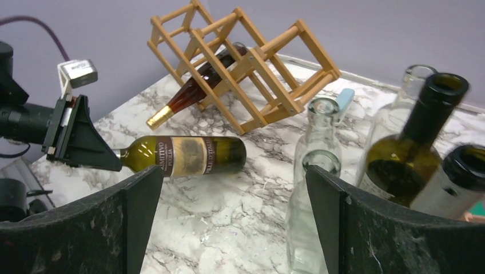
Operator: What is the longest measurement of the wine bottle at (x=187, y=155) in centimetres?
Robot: 22.0
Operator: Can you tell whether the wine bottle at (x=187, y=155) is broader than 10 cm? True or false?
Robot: false
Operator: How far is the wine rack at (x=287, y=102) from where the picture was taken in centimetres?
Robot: 39.2
